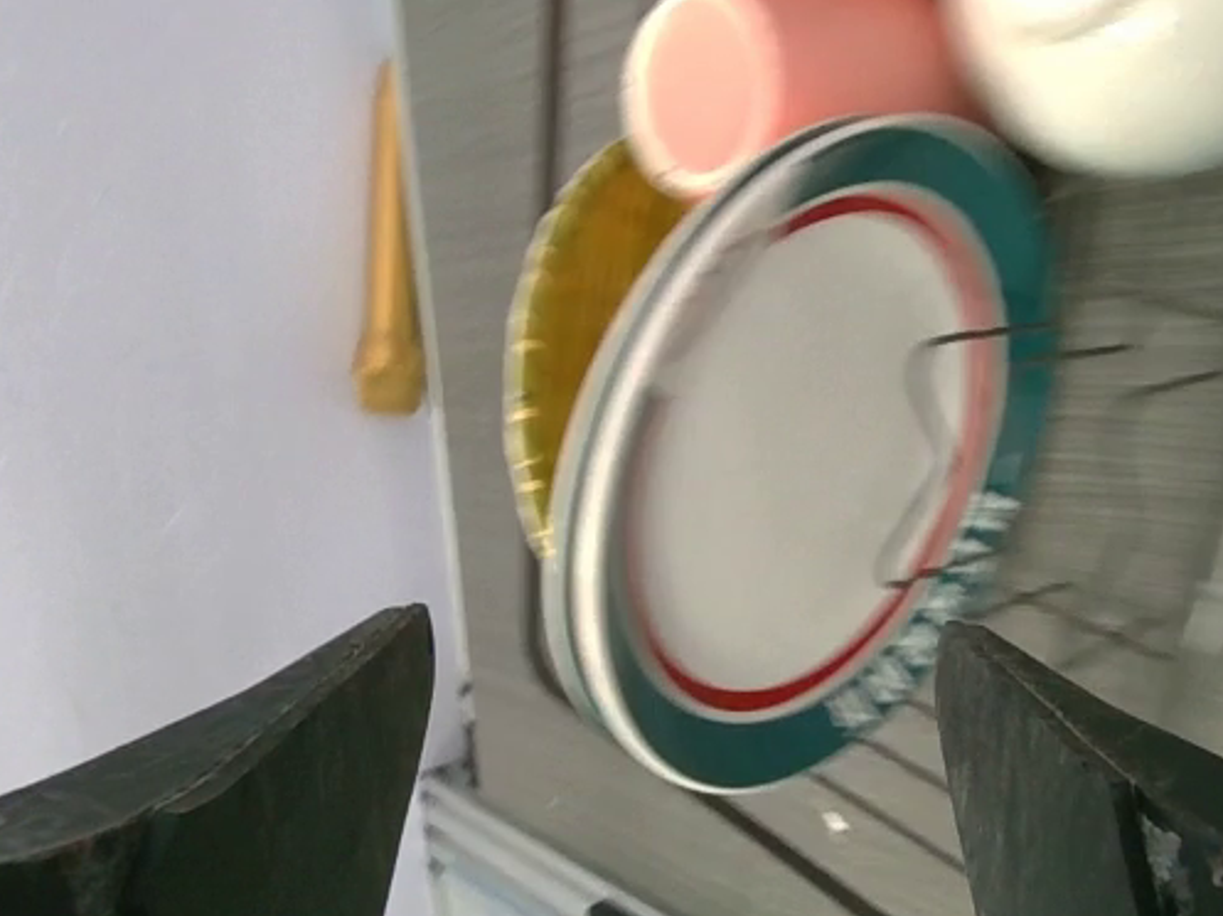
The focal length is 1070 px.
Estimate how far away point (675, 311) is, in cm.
23.7
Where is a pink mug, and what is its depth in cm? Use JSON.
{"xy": [781, 45], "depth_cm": 28.0}
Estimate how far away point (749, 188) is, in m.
0.245
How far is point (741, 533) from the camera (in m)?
0.303
